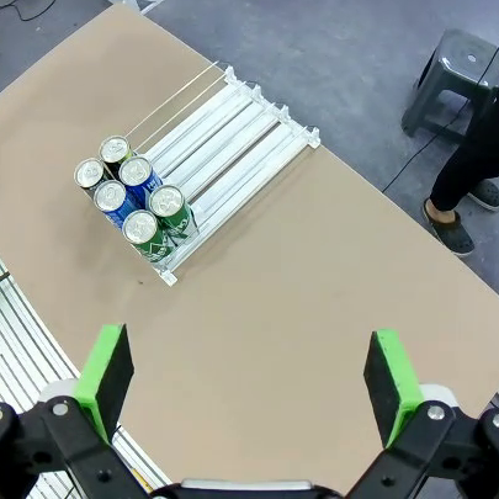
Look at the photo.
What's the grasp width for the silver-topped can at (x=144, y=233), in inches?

The silver-topped can at (x=144, y=233) is roughly 1.8 in across.

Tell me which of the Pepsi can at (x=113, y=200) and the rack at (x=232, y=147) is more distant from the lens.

Of the Pepsi can at (x=113, y=200) and the rack at (x=232, y=147), the one with the larger depth is the rack.

